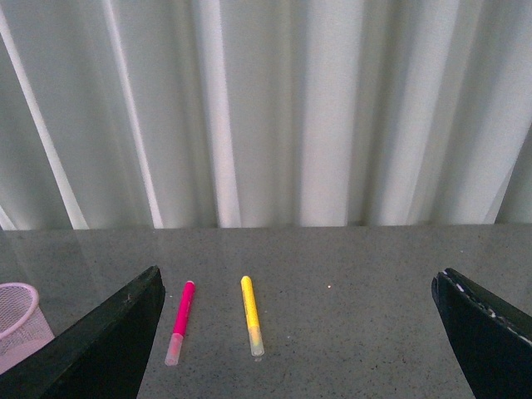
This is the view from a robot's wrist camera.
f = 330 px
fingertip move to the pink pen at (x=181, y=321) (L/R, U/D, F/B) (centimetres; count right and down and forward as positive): [-12.3, 28.8, 22.7]
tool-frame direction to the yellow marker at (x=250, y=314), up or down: down
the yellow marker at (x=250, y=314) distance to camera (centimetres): 45.0
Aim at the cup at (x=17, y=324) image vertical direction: down
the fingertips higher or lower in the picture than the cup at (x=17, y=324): higher
